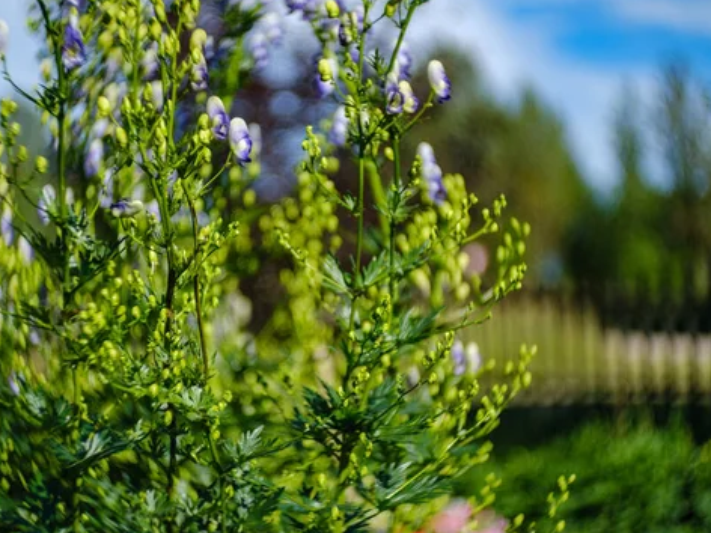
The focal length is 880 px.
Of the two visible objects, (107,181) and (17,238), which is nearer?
(107,181)

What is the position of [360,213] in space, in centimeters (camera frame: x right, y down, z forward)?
(1, -12, 197)

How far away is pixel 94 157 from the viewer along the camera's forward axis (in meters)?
2.46

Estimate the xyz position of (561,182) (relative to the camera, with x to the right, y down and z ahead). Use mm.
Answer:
(7678, -3123, 33219)

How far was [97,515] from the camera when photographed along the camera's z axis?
8.15 feet

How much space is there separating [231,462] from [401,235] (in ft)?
3.39

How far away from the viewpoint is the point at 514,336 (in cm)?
1214

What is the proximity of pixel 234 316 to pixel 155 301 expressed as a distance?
1456 mm

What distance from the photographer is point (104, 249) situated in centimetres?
209

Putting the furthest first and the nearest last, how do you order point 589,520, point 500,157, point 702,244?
point 500,157, point 702,244, point 589,520

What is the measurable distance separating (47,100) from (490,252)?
21223 millimetres

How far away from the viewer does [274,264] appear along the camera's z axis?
29.4 ft

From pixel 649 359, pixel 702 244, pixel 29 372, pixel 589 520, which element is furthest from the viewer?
pixel 702 244

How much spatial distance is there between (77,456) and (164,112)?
0.79 metres

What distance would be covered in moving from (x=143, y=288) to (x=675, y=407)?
793cm

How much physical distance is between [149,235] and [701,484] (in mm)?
4017

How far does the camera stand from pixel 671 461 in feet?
16.3

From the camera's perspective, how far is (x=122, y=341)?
6.45 feet

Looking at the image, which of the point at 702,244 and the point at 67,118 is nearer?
the point at 67,118

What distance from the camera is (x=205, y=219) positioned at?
2666 mm

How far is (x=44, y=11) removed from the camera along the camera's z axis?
6.67 ft

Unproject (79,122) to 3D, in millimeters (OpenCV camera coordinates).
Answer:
(-813, -423, 2579)

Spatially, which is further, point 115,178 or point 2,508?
point 115,178
